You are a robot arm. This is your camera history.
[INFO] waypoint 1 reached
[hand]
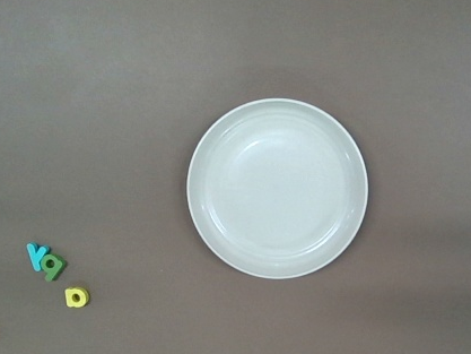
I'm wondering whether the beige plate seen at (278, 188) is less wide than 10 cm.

No.

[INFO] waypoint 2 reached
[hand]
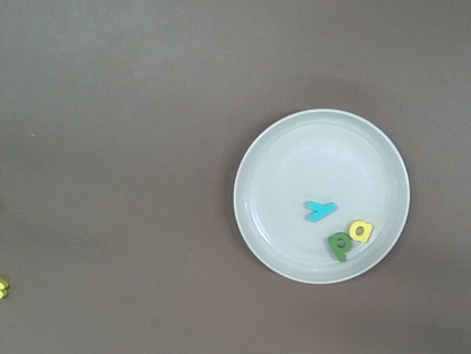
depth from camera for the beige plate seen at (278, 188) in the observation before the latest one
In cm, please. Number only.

49.8

